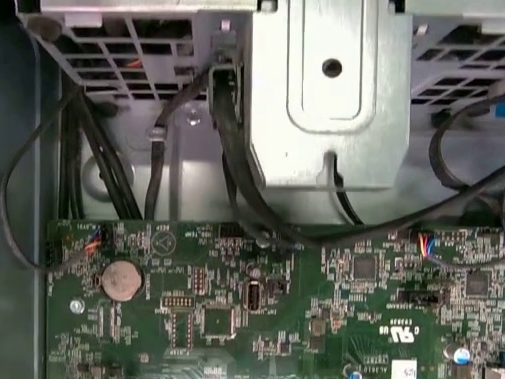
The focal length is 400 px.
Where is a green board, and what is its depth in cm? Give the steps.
Location: (227, 310)
Endpoints: (47, 344), (499, 355)
Span in pixels = √((499 − 47)² + (355 − 344)²) = 452 px
True span ≈ 23.3 cm
Distance = focal length × true span ÷ span in pixels = 400 × 23.3 ÷ 452 = 20.6 cm
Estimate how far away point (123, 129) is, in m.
0.22
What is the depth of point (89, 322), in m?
0.20
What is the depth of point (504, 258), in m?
0.20
